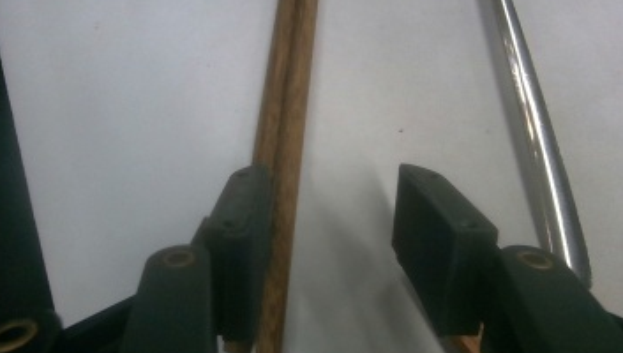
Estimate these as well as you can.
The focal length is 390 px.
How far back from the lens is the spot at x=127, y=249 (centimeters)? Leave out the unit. 11.7
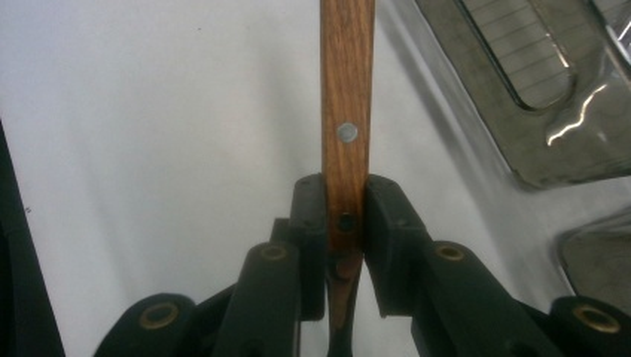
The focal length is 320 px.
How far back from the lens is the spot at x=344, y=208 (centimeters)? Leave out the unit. 8.5
